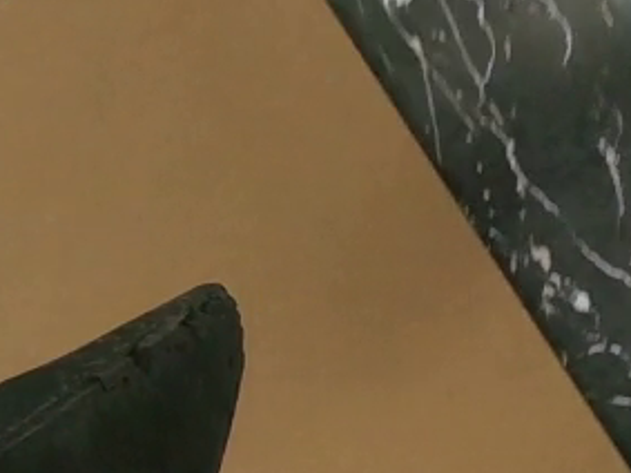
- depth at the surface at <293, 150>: 36.7 cm
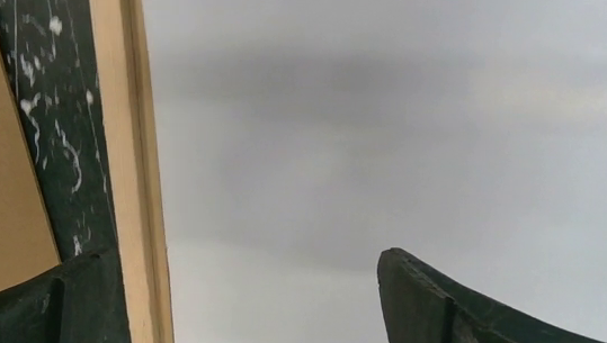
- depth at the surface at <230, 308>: 27.3 cm
